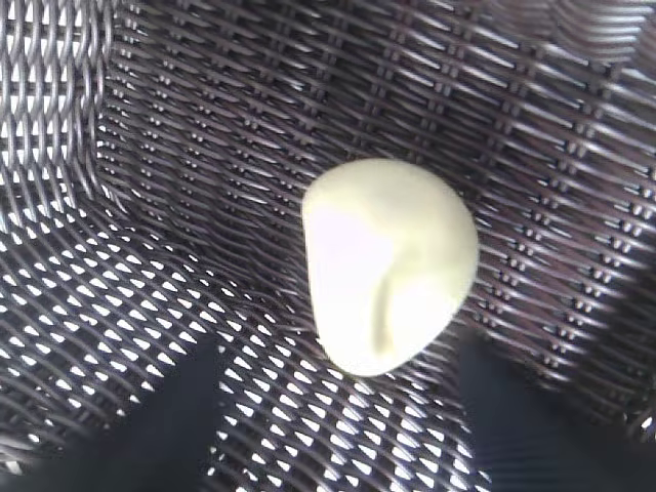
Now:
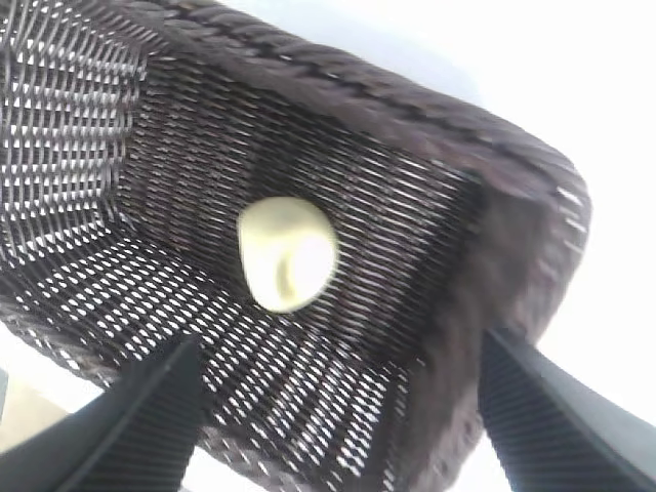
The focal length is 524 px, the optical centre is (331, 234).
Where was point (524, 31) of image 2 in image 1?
out of view
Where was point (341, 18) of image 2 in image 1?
out of view
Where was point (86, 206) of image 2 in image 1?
[45, 175]
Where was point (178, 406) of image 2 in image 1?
on the gripper
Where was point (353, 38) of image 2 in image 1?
out of view
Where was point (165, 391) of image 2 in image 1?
on the gripper
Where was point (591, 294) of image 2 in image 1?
out of view
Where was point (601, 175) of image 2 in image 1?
out of view
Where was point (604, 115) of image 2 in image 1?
out of view
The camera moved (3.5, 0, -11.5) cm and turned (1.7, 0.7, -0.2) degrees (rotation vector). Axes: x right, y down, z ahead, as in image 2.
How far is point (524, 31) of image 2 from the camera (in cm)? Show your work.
Match in image 1: out of view, so can't triangulate
Depth ≈ 23.1 cm
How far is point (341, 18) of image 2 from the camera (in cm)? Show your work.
Match in image 1: out of view, so can't triangulate
Depth ≈ 25.3 cm
